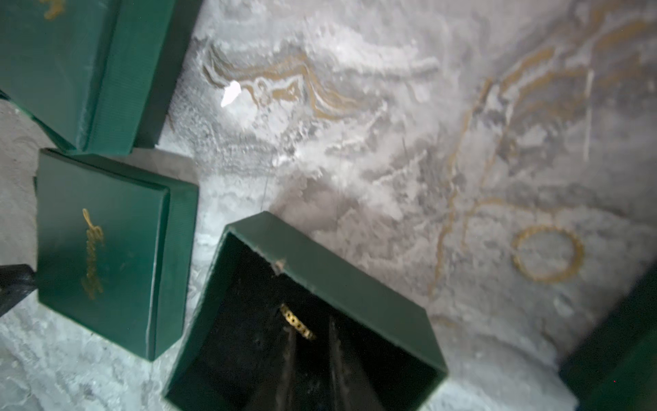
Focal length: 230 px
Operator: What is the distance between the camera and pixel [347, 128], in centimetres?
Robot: It's 9.8 cm away.
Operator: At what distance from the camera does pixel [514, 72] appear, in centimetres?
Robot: Roughly 8.1 cm from the viewpoint.
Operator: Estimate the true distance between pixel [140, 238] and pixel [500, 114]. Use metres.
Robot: 0.156 m or so.
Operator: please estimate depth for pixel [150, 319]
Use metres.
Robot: About 0.110 m from the camera.
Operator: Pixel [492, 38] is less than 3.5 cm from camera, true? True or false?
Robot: False.
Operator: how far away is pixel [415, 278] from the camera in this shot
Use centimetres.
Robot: Looks like 9.8 cm.
